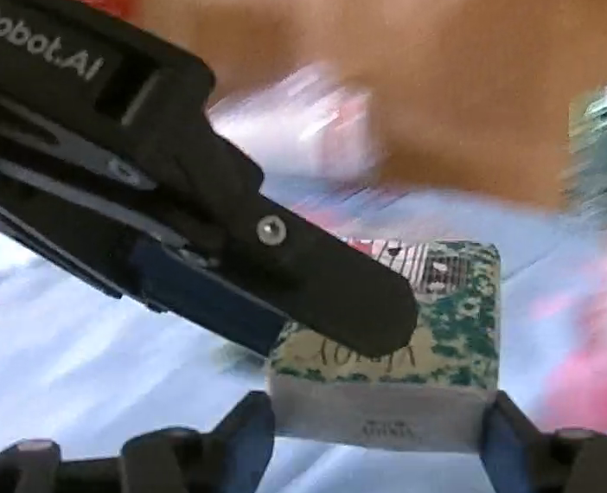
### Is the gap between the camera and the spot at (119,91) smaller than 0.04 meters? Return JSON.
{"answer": false}

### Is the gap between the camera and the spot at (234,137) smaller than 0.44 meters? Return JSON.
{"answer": false}

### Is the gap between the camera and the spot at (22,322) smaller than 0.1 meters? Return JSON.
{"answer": false}

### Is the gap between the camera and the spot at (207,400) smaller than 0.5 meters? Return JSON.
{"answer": true}

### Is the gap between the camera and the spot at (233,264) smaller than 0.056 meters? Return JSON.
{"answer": false}

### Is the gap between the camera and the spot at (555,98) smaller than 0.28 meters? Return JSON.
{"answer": false}

